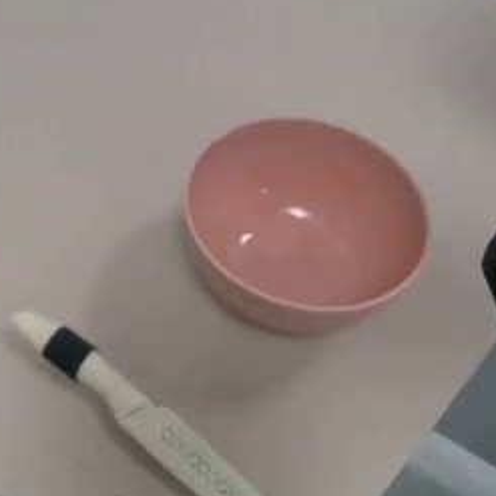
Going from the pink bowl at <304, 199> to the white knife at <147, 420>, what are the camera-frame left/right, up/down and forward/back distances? 0.102m to the left, 0.136m down, 0.077m back.
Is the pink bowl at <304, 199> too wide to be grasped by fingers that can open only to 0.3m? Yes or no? No.
